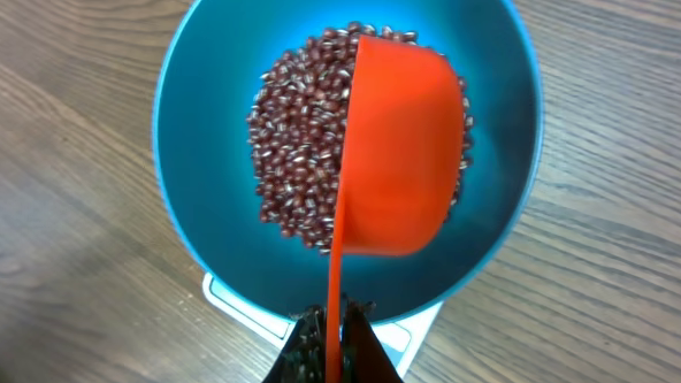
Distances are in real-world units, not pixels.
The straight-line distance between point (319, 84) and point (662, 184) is 19.4 cm.
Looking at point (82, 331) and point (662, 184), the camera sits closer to point (662, 184).
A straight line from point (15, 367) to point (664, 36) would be 57.3 cm long.
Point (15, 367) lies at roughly 36.0 cm from the camera.
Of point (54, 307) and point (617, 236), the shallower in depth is point (617, 236).
